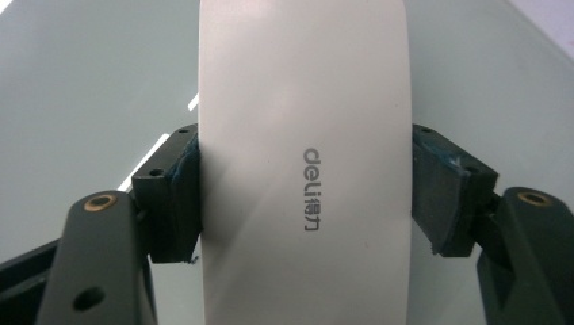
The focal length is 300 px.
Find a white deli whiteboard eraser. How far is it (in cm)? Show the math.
Location: (305, 126)
Edge pixels: (202, 162), (410, 162)
Apparent span = 410 - 202 = 208 px
Physical span: about 6.2 cm
Distance from the camera = focal length * physical span / apparent span = 300 * 6.2 / 208 = 8.9 cm
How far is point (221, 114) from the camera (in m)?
0.085
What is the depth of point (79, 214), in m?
0.062
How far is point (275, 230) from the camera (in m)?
0.087
